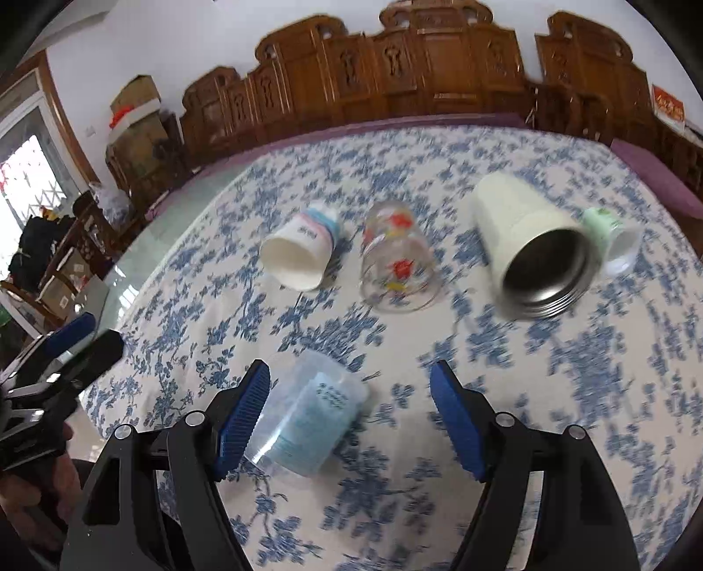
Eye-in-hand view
Input: How long do you think the white paper cup is? A rough figure will do. Reply in plain English.
Output: The estimated length of the white paper cup is 10 centimeters.
Input: Give me the depth of the blue label. A rough figure will do. Reply in plain English.
Output: The camera sees the blue label at a depth of 14 centimeters.
Input: The white paper cup at (x=300, y=255) and the blue label at (x=306, y=421): distance? A rough figure will do. Reply in plain English.
Output: The blue label lies at a distance from the white paper cup of about 16 centimeters.
Input: With the gripper opened to 10 centimeters, will the white paper cup fit between the fingers?
Output: Yes.
